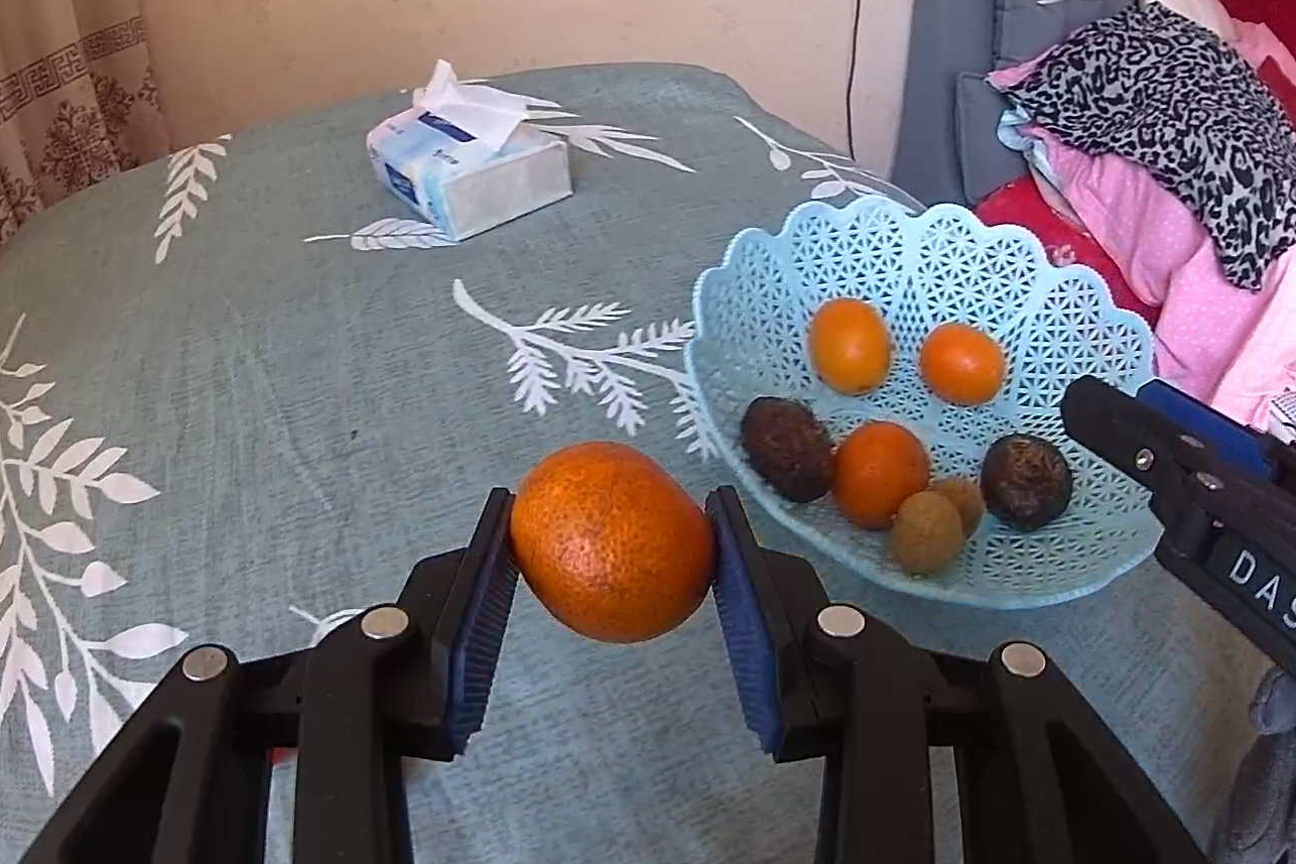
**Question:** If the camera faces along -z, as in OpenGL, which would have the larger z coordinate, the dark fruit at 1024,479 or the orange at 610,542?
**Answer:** the orange

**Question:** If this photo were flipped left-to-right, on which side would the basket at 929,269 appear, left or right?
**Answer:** left

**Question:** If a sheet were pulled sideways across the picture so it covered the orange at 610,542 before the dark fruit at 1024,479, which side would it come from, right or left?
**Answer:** left

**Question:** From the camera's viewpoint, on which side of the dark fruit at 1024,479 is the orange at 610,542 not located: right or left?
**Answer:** right

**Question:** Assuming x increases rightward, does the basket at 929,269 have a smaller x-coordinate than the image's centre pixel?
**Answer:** no

